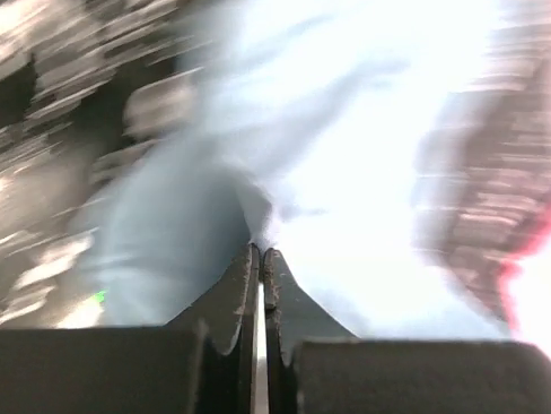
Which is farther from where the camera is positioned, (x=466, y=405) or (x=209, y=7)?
(x=209, y=7)

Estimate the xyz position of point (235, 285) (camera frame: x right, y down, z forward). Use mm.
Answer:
(-10, 20, 110)

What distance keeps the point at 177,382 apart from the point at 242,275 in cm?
8.5

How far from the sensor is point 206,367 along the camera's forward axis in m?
0.04

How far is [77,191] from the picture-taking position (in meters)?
0.24

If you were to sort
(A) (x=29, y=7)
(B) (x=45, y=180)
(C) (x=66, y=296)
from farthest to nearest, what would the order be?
(C) (x=66, y=296)
(B) (x=45, y=180)
(A) (x=29, y=7)

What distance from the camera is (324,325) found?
0.09 meters

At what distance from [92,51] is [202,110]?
0.07m

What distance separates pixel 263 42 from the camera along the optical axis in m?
0.29

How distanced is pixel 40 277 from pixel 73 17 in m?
0.14

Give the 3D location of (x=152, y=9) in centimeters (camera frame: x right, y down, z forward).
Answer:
(-6.8, -10.9, 24.1)

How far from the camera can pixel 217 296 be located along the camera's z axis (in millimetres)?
103

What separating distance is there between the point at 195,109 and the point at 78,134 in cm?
7.2

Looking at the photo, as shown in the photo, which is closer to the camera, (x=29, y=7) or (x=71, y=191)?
(x=29, y=7)

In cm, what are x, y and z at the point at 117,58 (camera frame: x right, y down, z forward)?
(-8.6, -8.1, 23.7)

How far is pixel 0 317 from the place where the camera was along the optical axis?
23.7 centimetres

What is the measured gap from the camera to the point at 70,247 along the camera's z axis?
0.25 meters

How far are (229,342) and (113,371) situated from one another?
4.4 centimetres

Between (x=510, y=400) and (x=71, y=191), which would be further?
(x=71, y=191)

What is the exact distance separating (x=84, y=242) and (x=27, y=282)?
0.04m

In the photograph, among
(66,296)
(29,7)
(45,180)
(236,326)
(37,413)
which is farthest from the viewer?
(66,296)

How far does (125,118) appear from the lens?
24.9cm

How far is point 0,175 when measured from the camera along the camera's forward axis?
0.22 meters
